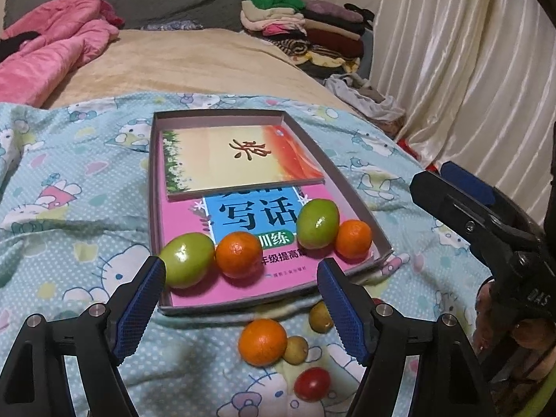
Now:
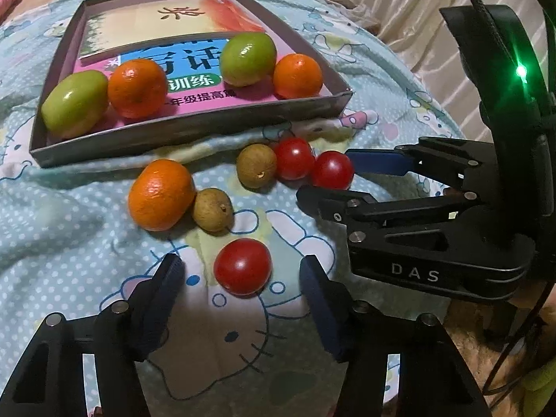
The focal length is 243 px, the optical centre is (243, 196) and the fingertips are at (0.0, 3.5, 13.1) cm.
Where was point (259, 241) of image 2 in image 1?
[323, 368]
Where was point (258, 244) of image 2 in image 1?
[323, 370]
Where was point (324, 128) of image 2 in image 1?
[370, 279]
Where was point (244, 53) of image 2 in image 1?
[318, 225]
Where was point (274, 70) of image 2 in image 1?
[337, 234]
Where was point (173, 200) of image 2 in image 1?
[277, 350]
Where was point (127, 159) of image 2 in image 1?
[236, 316]
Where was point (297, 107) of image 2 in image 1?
[354, 271]
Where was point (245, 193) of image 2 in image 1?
[314, 334]
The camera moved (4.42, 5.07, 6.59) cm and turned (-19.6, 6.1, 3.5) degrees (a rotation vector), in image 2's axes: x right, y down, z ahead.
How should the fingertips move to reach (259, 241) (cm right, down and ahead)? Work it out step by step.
Match in image 1: (323, 368)
Lens distortion: too large to triangulate
Depth by eye ≈ 12.7 cm
Right of the camera = (x − centre x) × depth ÷ focal length = (259 − 243) × 12.7 ÷ 243 = 0.8 cm
Down from the camera = (y − centre y) × depth ÷ focal length = (241 − 196) × 12.7 ÷ 243 = 2.4 cm
Offset = (right, down, depth) − fingertips = (0.8, 2.4, 12.7) − (0.0, 3.5, 13.1) = (0.8, -1.1, -0.4) cm
Between the fingers? maybe
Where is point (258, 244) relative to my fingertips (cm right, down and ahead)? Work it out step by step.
Match in image 1: (323, 370)
Lens distortion: too large to triangulate
Depth by eye ≈ 12.2 cm
Right of the camera = (x − centre x) × depth ÷ focal length = (258 − 243) × 12.2 ÷ 243 = 0.8 cm
Down from the camera = (y − centre y) × depth ÷ focal length = (244 − 196) × 12.2 ÷ 243 = 2.4 cm
Offset = (right, down, depth) − fingertips = (0.8, 2.4, 12.2) − (0.0, 3.5, 13.1) = (0.8, -1.1, -0.9) cm
Between the fingers? maybe
